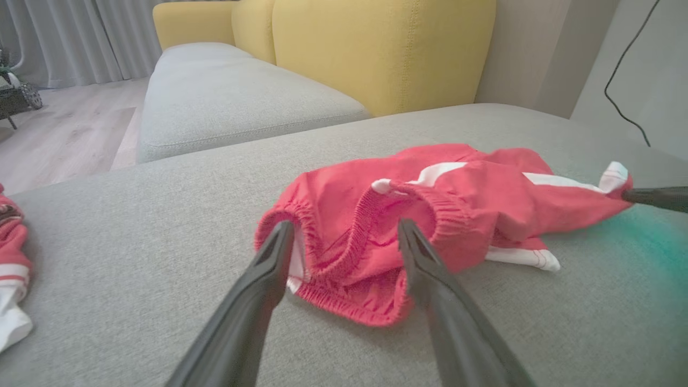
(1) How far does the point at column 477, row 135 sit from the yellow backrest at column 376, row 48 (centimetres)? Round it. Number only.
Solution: 40
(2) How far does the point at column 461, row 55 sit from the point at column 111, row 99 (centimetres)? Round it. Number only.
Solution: 266
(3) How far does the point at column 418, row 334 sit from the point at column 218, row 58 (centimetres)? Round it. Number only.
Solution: 150
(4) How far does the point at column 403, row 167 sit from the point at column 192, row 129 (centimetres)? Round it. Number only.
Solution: 47
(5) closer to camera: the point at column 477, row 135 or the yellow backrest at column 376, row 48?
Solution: point at column 477, row 135
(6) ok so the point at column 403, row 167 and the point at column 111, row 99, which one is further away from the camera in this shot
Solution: point at column 111, row 99
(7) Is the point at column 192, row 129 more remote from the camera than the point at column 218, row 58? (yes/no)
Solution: No
